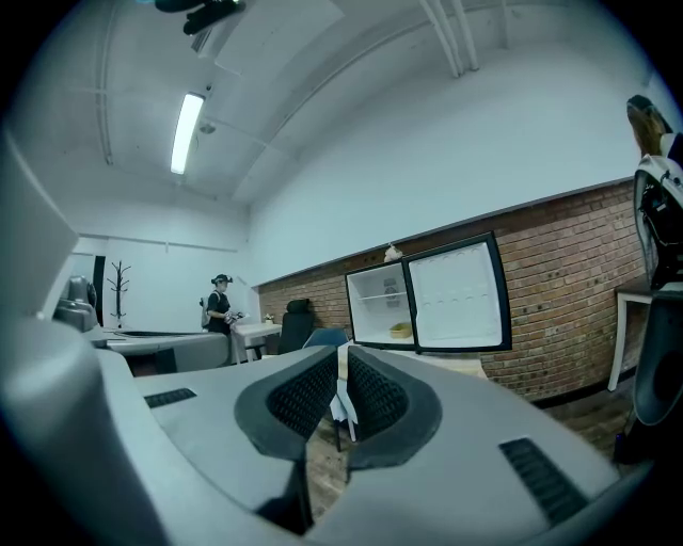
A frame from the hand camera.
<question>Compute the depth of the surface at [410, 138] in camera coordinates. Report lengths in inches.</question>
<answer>43.6</answer>
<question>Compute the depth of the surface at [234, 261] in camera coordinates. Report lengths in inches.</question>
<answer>110.0</answer>
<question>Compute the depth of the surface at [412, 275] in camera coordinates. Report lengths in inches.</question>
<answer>29.5</answer>
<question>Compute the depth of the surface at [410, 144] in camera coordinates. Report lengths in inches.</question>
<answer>43.7</answer>
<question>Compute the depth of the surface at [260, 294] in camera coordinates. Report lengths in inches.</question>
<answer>113.9</answer>
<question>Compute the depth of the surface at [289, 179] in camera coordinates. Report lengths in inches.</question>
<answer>86.9</answer>
